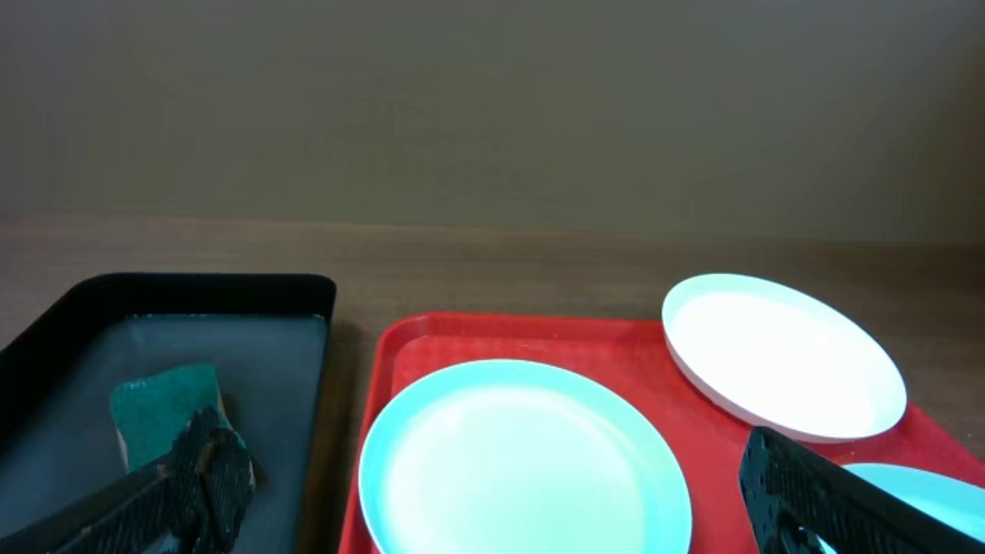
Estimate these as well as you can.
Which side should I shove the white plate near (x=771, y=353) from, right or left, so it slides out of the frame across the more distant side edge? -> right
If only the right half of the picture were kept, would the sponge be cropped out? -> yes
